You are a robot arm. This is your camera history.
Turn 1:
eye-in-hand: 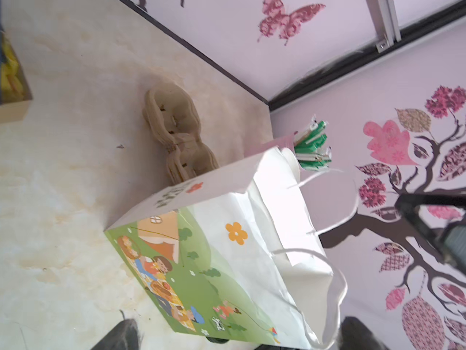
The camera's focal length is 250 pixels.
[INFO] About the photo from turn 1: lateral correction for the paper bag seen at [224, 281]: 12 mm to the left
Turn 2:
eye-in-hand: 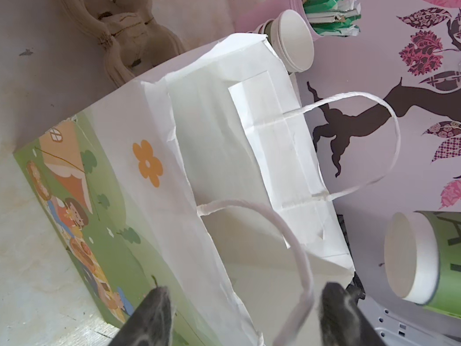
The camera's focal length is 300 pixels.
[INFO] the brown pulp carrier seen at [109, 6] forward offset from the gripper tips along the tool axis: 358 mm
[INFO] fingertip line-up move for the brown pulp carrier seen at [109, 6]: 171 mm to the left, 54 mm up
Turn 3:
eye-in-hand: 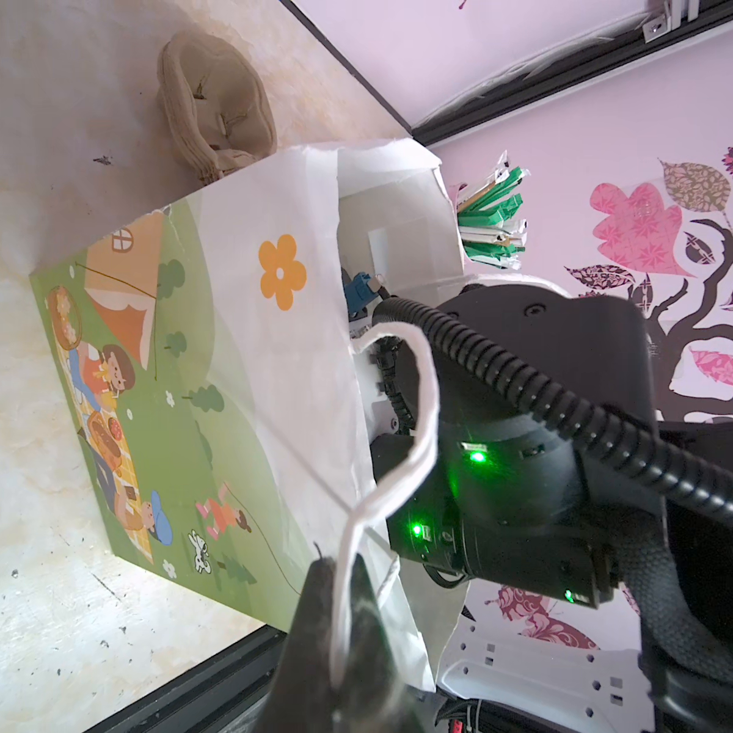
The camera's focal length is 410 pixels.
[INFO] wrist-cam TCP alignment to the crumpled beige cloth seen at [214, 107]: 109 mm to the left, 105 mm up
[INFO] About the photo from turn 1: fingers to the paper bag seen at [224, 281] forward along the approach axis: 155 mm
